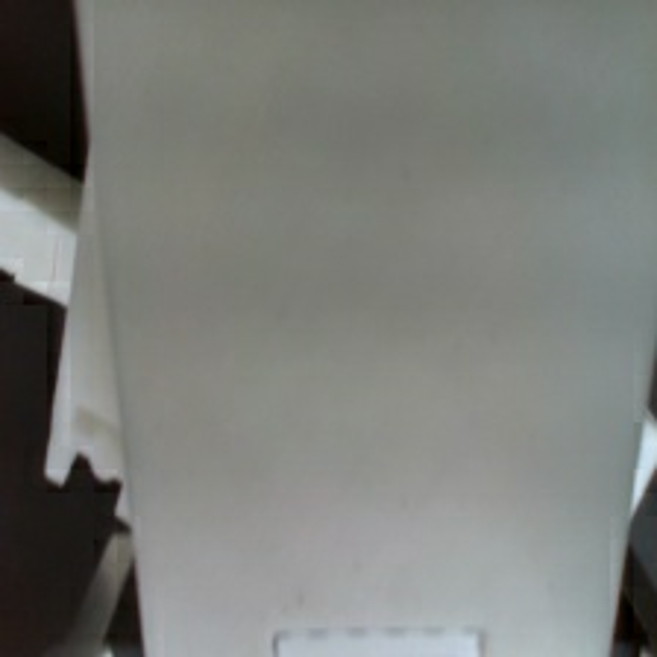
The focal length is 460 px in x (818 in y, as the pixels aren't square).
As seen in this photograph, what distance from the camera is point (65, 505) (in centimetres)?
26.5

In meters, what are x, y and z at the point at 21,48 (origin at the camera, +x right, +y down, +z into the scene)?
(-0.140, -0.069, 0.208)

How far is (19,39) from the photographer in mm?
207

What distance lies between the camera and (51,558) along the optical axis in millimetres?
275

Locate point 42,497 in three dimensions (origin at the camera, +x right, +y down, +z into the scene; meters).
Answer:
(-0.166, 0.056, 0.265)

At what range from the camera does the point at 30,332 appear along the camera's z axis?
24.2 cm

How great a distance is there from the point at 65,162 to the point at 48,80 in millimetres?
21

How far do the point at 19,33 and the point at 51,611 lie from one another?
0.192 m

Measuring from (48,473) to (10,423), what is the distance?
2.5 cm

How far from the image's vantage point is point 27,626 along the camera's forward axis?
286mm

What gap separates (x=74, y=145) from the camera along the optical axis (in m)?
0.217

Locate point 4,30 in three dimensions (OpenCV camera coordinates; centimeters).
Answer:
(-14.6, -7.3, 20.5)

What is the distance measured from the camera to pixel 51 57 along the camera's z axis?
0.687 feet

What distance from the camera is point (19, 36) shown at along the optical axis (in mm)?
206

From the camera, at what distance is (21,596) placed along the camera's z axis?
0.928 feet
